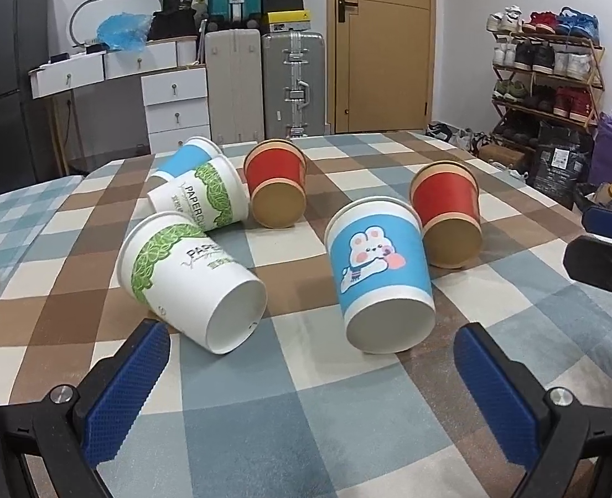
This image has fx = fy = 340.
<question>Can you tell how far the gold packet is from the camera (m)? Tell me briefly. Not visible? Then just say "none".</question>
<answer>none</answer>
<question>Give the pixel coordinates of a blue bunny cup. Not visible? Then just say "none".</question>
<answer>x=377, y=275</answer>
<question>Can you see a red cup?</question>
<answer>Yes.</answer>
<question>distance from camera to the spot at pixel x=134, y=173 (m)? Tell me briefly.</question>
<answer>The spot at pixel x=134, y=173 appears at a camera distance of 0.489 metres.</answer>
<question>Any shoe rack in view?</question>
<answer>Yes.</answer>
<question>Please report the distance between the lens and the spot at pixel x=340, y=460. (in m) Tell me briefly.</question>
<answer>The z-distance from the camera to the spot at pixel x=340, y=460 is 0.144 metres.</answer>
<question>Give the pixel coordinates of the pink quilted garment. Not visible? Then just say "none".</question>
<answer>none</answer>
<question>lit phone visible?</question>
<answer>No.</answer>
